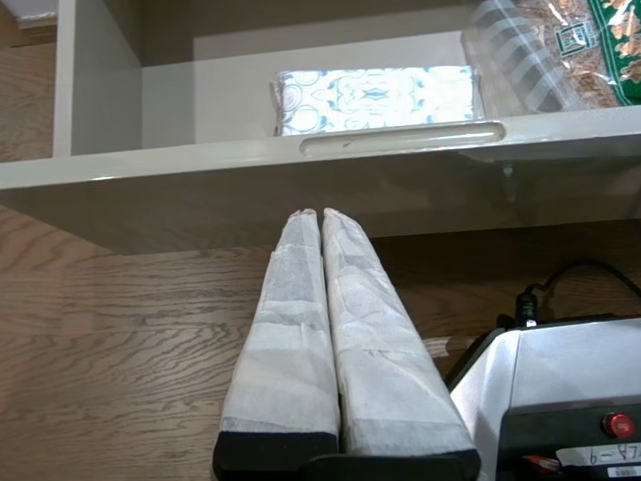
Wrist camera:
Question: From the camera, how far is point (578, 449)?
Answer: I'd say 23.8 in.

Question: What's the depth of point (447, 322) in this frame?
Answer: It's about 34.2 in away.

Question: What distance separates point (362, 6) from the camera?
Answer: Looks like 22.1 in.

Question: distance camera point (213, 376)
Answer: The depth is 33.5 in.

